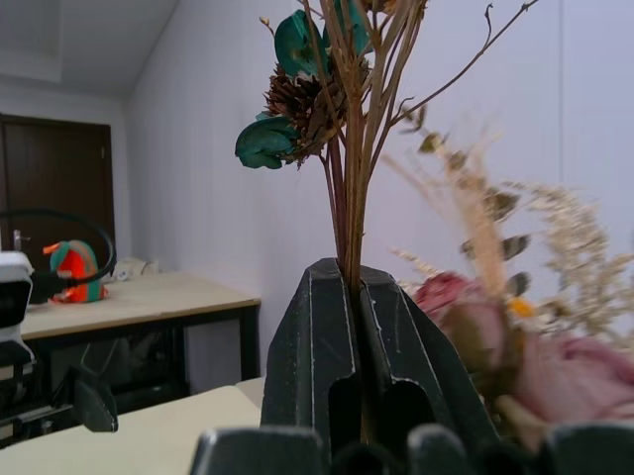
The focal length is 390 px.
Input: Estimate depth: point (x=351, y=141). Measure in mm. Leave out the unit.
Output: 88
Input: the depth at point (x=380, y=30) in mm? Leave out the unit.
Output: 84
Input: Would you say point (x=545, y=61) is behind point (x=300, y=158), depth-wise, from the camera's view?
Output: yes
Input: Let me know the depth of point (x=552, y=23). Measure in mm. Leave out the unit.
Output: 547
Input: From this vantage point, how far off is point (x=97, y=409) in mm? Leave out the unit.
Output: 231
Input: Depth estimate for point (x=106, y=417), please. Measure in mm. Leave out the unit.
Output: 226
Input: If you stretched a string from point (x=552, y=23) straight to point (x=545, y=61), how long would it be in mm? Leave out the unit.
Output: 52
